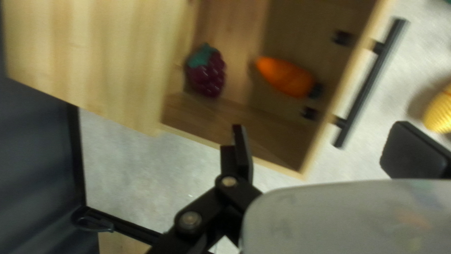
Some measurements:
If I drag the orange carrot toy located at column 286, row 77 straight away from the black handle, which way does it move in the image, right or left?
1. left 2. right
1
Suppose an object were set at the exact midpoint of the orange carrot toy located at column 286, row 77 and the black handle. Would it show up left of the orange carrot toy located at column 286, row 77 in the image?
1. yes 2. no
2
